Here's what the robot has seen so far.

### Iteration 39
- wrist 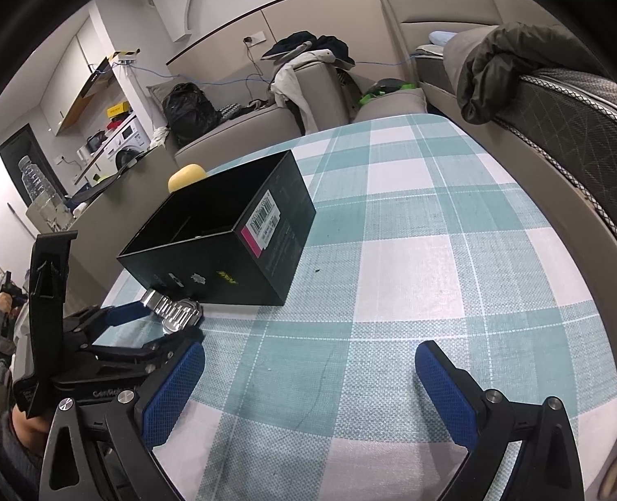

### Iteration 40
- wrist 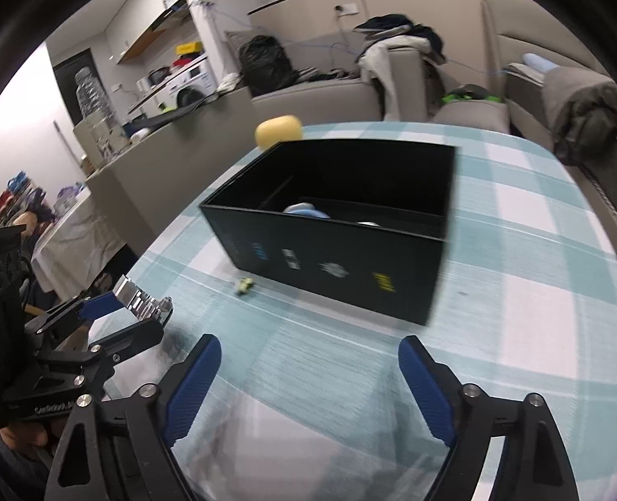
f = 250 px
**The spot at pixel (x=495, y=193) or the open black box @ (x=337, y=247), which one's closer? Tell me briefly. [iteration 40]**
The nearer one is the open black box @ (x=337, y=247).

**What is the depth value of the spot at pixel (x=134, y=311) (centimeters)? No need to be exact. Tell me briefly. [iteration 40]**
About 16 centimetres.

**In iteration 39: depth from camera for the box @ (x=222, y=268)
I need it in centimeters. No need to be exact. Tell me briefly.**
16 centimetres.

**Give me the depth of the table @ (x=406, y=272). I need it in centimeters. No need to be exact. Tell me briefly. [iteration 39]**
Somewhere near 17 centimetres.

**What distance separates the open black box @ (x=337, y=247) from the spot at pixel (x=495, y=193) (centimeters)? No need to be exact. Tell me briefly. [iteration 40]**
Roughly 22 centimetres.

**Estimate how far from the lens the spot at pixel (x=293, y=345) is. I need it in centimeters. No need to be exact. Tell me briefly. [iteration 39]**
Its depth is about 15 centimetres.

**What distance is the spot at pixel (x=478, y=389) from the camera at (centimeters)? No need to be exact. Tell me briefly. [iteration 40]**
The depth is 6 centimetres.

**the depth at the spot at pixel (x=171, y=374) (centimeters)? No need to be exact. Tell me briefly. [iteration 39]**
Close to 8 centimetres.

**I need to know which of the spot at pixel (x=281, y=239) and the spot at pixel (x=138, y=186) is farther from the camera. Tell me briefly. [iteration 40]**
It would be the spot at pixel (x=138, y=186).

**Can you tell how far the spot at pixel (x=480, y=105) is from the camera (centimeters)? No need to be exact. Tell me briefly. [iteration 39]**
Approximately 48 centimetres.

